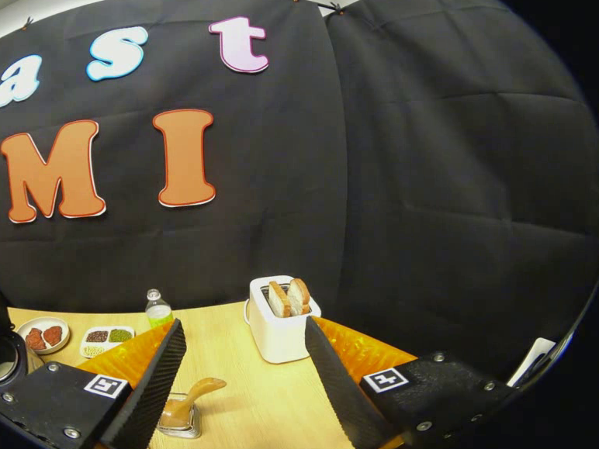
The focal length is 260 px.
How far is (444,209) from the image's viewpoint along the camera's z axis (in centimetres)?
58.4

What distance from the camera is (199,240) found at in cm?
69.6

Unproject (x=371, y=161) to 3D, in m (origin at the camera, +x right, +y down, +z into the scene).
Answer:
(0.235, -0.217, 0.743)

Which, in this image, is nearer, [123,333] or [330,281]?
[123,333]

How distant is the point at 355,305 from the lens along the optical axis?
842 millimetres

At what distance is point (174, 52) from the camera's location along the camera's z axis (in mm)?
493

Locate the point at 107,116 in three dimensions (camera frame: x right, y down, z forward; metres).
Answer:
(-0.508, -0.342, 0.468)

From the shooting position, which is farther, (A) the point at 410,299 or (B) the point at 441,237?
(A) the point at 410,299

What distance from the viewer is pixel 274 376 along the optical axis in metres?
0.459

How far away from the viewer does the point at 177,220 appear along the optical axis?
0.650 metres

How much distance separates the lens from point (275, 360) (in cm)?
47.9

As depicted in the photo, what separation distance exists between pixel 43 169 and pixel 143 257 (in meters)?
0.452

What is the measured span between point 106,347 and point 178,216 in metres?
0.484

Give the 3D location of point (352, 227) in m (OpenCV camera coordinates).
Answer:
(0.183, 0.013, 0.837)

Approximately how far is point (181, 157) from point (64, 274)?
593 mm

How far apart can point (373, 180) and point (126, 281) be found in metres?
0.860

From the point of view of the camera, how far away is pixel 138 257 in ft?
2.049

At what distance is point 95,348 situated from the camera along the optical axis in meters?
0.406

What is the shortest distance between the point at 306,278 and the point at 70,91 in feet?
3.526

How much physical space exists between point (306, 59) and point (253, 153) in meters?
0.442

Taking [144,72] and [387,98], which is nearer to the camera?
[144,72]
